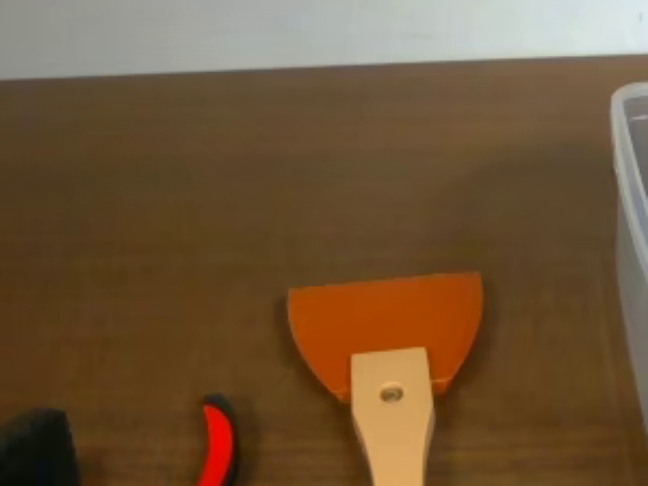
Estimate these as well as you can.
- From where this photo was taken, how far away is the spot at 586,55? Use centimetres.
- I'd estimate 57.7 centimetres.
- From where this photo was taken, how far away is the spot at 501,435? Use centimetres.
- I'd estimate 29.3 centimetres.
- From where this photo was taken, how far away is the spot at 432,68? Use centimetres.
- I'd estimate 59.8 centimetres.
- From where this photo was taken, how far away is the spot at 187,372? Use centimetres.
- I'd estimate 35.3 centimetres.
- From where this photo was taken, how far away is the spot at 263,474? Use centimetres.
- I'd estimate 29.9 centimetres.
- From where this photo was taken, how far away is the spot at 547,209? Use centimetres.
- I'd estimate 41.2 centimetres.
